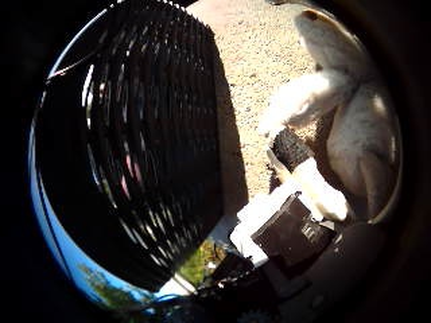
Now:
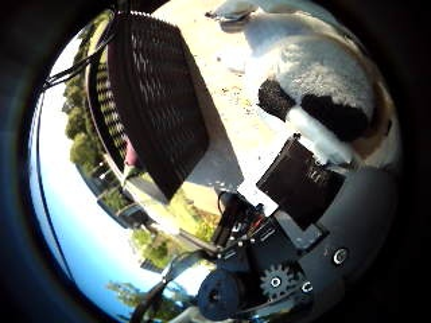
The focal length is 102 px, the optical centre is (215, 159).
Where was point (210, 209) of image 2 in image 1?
hidden
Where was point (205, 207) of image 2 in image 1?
hidden
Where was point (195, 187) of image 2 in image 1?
hidden
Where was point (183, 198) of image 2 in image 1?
hidden
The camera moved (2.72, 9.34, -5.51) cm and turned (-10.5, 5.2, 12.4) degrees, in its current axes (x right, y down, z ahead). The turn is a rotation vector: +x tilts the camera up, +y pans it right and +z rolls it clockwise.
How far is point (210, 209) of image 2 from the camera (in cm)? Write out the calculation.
Match in image 1: hidden, so can't triangulate
Depth ≈ 179.2 cm
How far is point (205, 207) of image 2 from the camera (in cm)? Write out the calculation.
Match in image 1: hidden, so can't triangulate
Depth ≈ 186.8 cm
